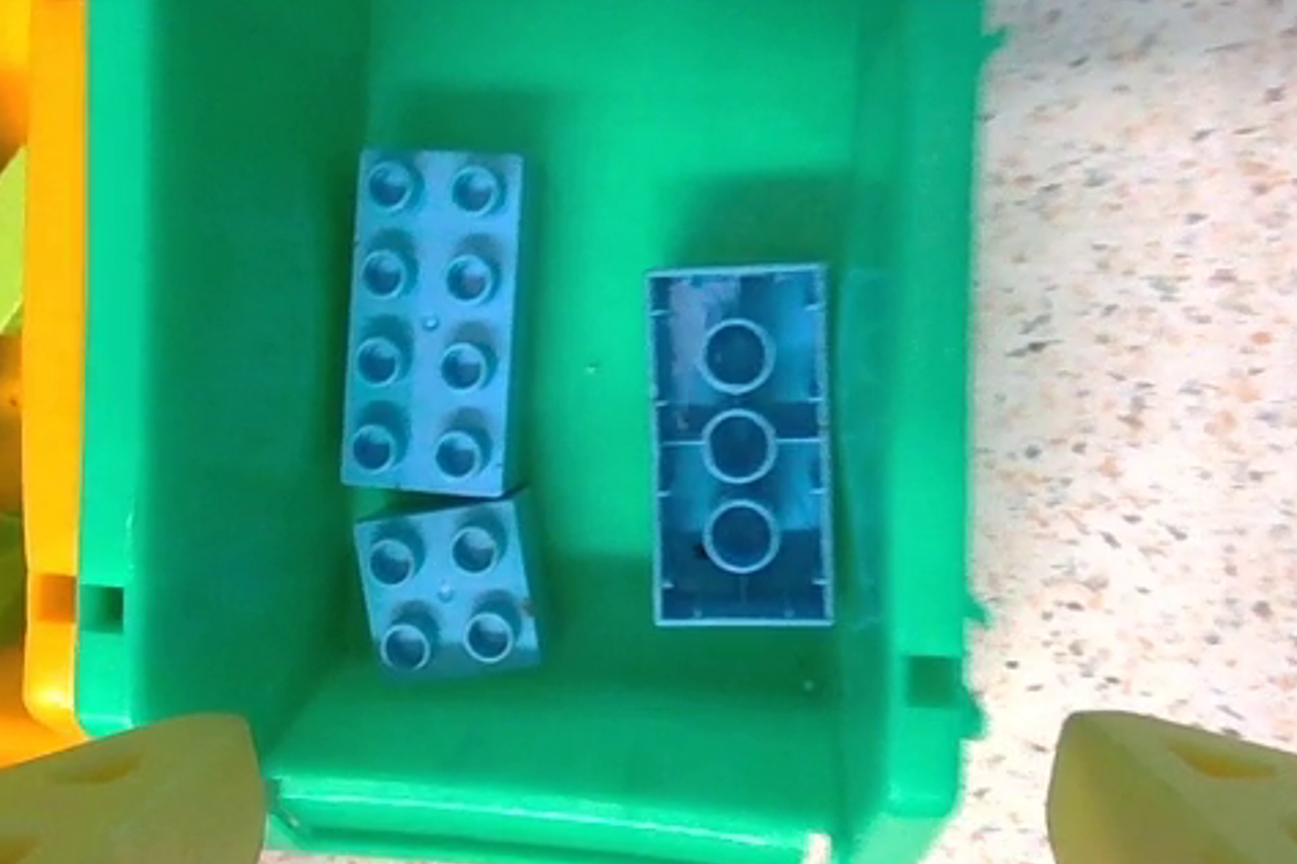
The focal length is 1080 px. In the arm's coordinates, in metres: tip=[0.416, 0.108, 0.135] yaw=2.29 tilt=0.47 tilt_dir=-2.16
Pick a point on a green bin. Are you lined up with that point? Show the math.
Green bin: pixel (604, 28)
Going straight down, the gripper lands at: (724, 559)
Offset right in the picture ≈ -0.024 m
Offset up in the picture ≈ 0.102 m
Picture right, in the arm's axes = (cos(yaw), sin(yaw)) = (cos(2.29), sin(2.29)) = (-0.659, 0.752)
Picture up, in the arm's axes = (-sin(yaw), cos(yaw)) = (-0.752, -0.659)
Move = offset right × picture right + offset up × picture up = -0.024 × (-0.659, 0.752) + 0.102 × (-0.752, -0.659) = (-0.061, -0.085) m
New position = tip + move = (0.416, 0.108) + (-0.061, -0.085) = (0.355, 0.023) m
Length of the move = √((-0.061)² + (-0.085)²) = 0.105 m
Lined up (within 0.02 m)? 0.105 ≥ 0.02, so no
